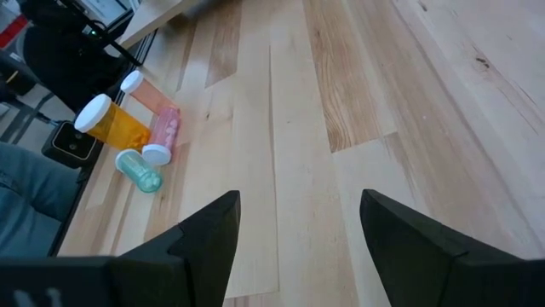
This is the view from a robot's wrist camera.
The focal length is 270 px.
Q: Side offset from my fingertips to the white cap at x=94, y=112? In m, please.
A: left: 0.194m
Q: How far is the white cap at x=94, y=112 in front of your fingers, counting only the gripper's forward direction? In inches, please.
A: 6.9in
